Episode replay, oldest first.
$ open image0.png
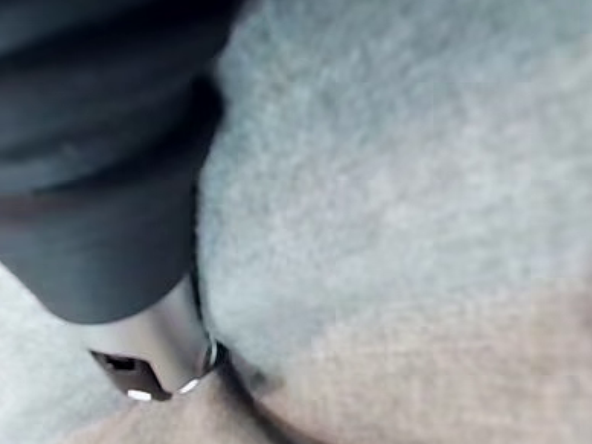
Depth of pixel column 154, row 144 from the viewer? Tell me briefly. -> Somewhere near 3 inches.
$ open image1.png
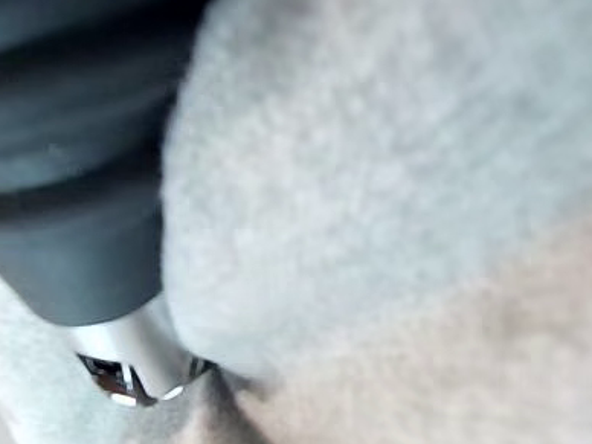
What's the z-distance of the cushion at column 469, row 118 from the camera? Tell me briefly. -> The camera is 2 inches from the cushion at column 469, row 118.
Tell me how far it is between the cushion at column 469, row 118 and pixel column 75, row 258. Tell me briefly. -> Just about 2 inches.
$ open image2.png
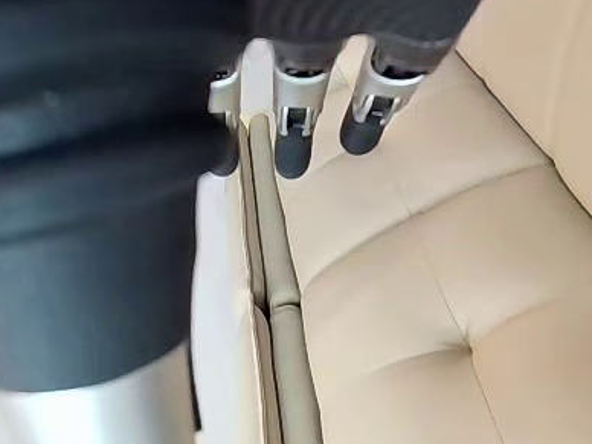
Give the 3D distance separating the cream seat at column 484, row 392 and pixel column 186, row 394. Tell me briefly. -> Around 18 inches, point to point.
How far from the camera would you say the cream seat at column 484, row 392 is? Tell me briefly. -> Around 18 inches.
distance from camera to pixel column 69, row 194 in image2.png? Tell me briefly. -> The camera is 2 inches from pixel column 69, row 194 in image2.png.
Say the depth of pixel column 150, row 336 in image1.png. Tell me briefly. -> It's about 3 inches away.
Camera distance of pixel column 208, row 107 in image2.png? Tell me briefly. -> About 3 inches.
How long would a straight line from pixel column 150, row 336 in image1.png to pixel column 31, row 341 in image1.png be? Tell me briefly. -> Looks like 1 inch.
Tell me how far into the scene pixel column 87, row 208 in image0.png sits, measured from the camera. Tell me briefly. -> Roughly 3 inches from the viewpoint.
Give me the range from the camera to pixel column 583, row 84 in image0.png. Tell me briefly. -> 3 inches.
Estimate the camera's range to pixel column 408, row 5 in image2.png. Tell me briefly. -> Close to 3 inches.
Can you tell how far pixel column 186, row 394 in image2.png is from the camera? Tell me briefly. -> Pixel column 186, row 394 in image2.png sits about 3 inches away.
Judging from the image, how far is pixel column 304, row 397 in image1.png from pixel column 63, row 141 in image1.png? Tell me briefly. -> approx 2 inches
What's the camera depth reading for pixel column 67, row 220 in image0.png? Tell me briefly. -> About 3 inches.
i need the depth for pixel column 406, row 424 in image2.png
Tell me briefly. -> It's about 19 inches away.
